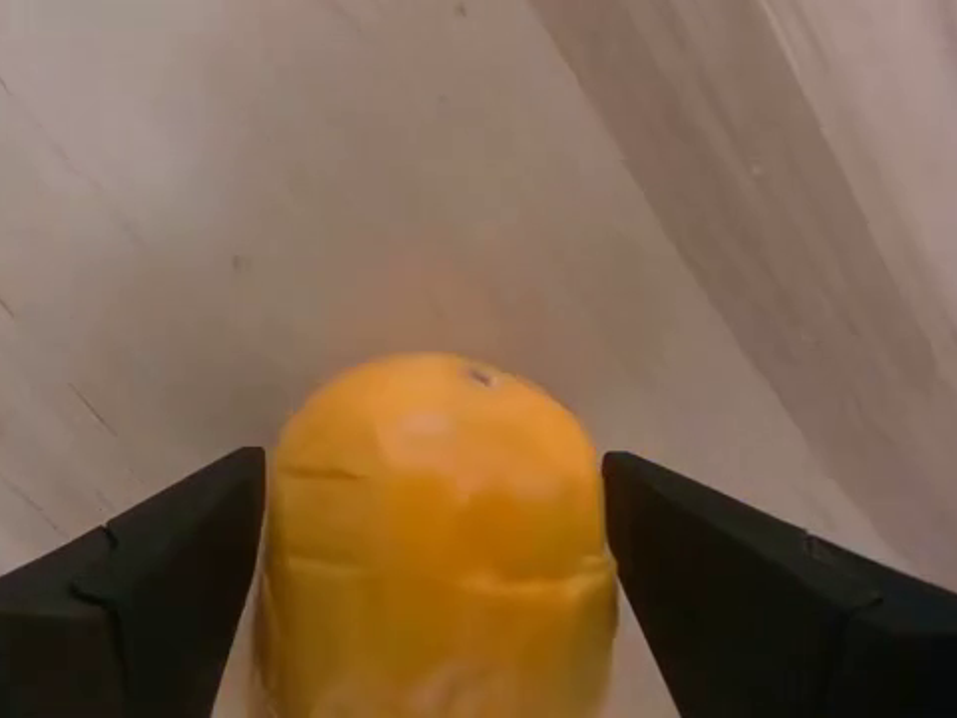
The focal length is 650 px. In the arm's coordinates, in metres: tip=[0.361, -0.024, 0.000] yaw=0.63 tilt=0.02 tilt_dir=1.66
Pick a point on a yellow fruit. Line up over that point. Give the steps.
Yellow fruit: pixel (435, 611)
Spot straight below the gripper: (447, 473)
Error right in the image ~ -0.004 m
Error up in the image ~ -0.008 m
Image right, in the arm's axes = (cos(yaw), sin(yaw)) = (cos(0.63), sin(0.63)) = (0.808, 0.589)
Image up, in the arm's axes = (-sin(yaw), cos(yaw)) = (-0.589, 0.808)
Move = error right * image right + error up * image up = -0.004 * (0.808, 0.589) + (-0.008) * (-0.589, 0.808) = (0.001, -0.009) m
Goal = tip + move = (0.361, -0.024) + (0.001, -0.009) = (0.362, -0.033) m
Distance to move = sqrt(0.001**2 + (-0.009)**2) = 0.009 m
Lined up before moving (within 0.02 m)? 0.009 < 0.02, so yes
